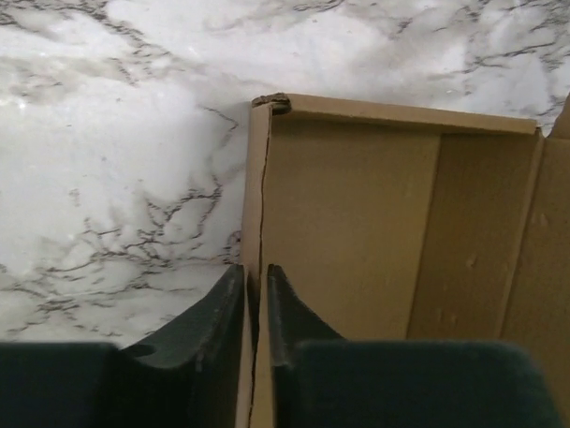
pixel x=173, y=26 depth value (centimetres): 15
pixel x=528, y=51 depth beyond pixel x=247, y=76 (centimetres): 3
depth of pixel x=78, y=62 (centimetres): 15
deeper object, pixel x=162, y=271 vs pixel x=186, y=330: pixel x=162, y=271
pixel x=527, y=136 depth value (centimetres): 16
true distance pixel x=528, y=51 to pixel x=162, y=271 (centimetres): 19
